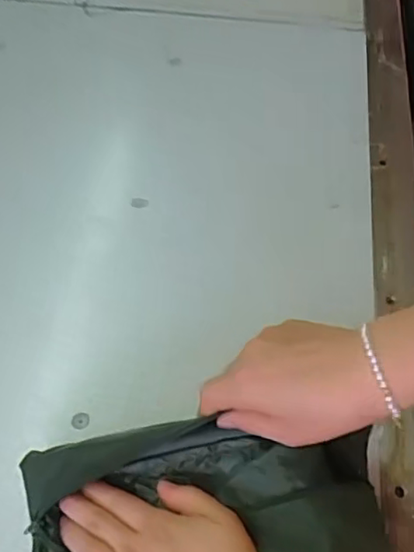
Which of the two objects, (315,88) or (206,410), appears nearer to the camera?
(206,410)

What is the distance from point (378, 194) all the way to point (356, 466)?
0.344m

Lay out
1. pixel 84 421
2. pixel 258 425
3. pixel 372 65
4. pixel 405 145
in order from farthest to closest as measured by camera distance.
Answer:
pixel 372 65 > pixel 405 145 > pixel 84 421 > pixel 258 425

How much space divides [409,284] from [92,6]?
1.909 ft

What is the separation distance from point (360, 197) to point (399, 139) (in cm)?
11.4

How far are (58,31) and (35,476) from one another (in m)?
0.615

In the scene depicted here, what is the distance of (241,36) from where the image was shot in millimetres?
833

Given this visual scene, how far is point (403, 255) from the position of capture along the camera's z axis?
0.596 meters

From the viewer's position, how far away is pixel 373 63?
783mm

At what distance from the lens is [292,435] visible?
353 millimetres

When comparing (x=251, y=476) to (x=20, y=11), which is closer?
(x=251, y=476)

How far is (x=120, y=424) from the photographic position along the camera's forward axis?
18.76 inches

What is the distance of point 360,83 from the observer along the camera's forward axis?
2.483 ft

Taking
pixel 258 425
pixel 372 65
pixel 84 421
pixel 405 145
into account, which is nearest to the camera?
pixel 258 425

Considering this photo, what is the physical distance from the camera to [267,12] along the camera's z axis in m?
0.839

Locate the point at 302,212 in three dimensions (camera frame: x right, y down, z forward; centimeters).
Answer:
(9.7, -6.3, 62.3)

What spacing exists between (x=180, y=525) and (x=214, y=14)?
2.312ft

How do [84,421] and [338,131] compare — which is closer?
[84,421]

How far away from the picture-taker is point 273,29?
813 millimetres

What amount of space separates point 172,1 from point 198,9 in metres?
0.041

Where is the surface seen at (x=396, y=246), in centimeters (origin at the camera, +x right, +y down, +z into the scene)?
(18.6, -2.8, 60.0)

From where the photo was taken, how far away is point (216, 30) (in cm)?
83.7

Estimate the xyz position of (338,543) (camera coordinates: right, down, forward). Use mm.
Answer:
(78, 158, 349)
